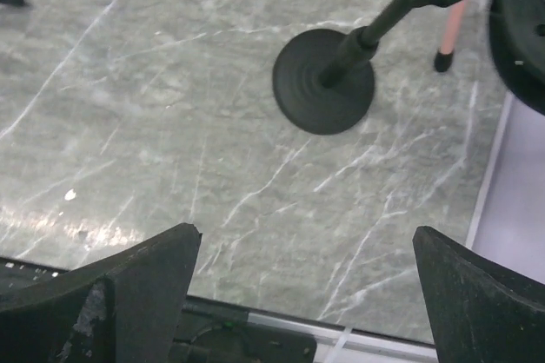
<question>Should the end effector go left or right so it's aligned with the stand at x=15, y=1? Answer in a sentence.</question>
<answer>In this image, the stand at x=15, y=1 sits on the gripper's left.</answer>
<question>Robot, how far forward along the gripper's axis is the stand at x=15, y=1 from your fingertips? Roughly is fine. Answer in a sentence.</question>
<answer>Counting only the direction the gripper points, the stand at x=15, y=1 is ahead of the jaw tips by 27 centimeters.</answer>
